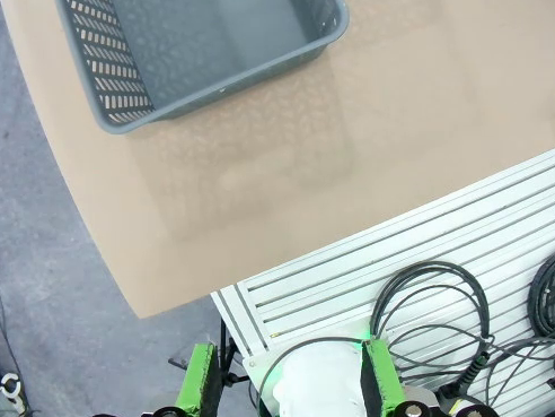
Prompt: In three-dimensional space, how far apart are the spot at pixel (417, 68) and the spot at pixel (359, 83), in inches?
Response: 2.7 in

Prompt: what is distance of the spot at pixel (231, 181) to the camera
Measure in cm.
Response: 44.9 cm

